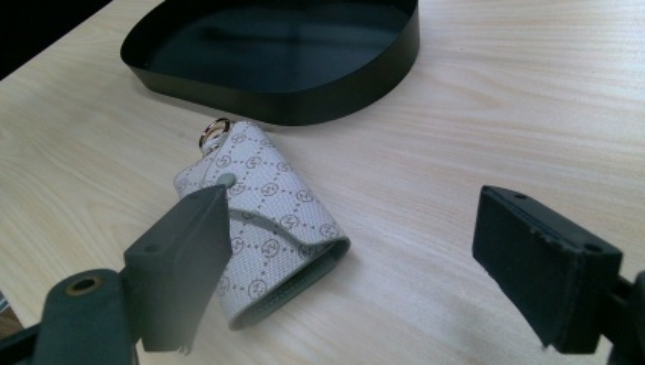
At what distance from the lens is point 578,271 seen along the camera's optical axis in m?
0.062

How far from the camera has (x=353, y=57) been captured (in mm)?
249

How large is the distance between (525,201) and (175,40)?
1.277 ft

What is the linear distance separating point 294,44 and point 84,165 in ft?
0.663

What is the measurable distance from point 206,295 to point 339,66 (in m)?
0.206

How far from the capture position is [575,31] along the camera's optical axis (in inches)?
8.03

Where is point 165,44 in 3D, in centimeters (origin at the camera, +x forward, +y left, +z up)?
(36.5, 17.4, 15.2)

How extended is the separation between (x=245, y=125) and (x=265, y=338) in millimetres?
119

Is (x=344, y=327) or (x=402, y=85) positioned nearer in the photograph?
(x=344, y=327)

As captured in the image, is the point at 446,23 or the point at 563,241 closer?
the point at 563,241

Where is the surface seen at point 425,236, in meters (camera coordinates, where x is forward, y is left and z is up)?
(0.155, -0.048, -0.026)

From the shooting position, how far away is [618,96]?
0.169 m

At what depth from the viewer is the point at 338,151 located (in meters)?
0.202

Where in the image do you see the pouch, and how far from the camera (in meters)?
[266,221], 0.155 meters

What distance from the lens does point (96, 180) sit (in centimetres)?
25.5

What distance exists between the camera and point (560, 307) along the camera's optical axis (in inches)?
2.63

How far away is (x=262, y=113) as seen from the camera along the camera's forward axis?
8.94 inches

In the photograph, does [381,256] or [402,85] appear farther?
[402,85]
